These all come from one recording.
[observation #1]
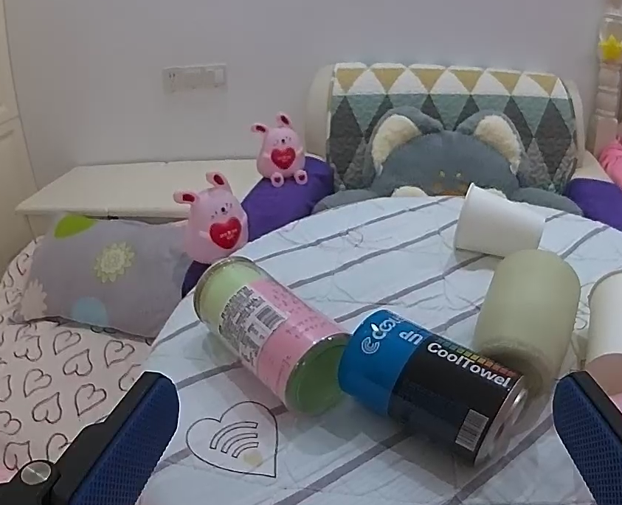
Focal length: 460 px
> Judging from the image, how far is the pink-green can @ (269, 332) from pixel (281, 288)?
roughly 1.9 in
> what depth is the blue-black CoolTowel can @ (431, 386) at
Around 9.9 in.
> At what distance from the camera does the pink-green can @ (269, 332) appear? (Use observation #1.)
11.7 in, roughly.
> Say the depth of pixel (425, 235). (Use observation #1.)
Roughly 19.9 in.
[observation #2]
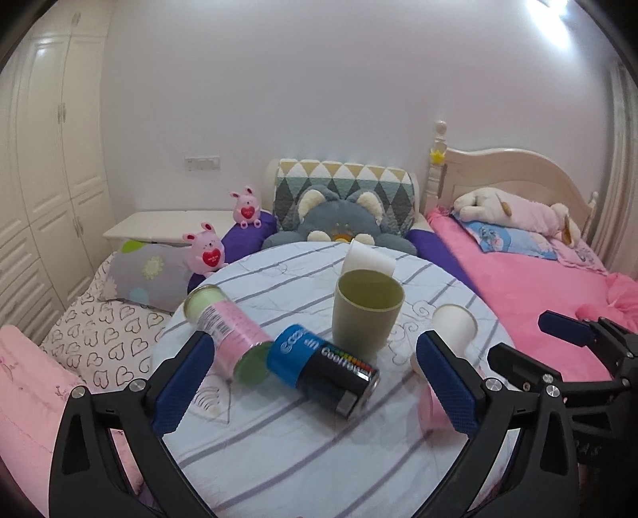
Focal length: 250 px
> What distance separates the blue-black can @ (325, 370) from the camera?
Somewhere near 8.6 in.
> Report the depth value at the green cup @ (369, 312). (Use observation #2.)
It's 9.4 in away.
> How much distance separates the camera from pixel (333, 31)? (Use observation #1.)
Close to 47.8 in.
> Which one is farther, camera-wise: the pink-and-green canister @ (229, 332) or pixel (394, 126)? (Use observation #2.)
Looks like pixel (394, 126).
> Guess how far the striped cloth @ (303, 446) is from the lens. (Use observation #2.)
Roughly 7.6 in from the viewpoint.
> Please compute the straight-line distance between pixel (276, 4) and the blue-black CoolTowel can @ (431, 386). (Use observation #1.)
I'd say 49.8 in.
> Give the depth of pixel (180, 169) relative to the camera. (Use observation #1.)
The depth is 59.4 in.
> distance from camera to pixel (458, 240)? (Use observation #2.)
Its depth is about 37.8 in.
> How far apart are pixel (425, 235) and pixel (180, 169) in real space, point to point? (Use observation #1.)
That's roughly 46.8 in.
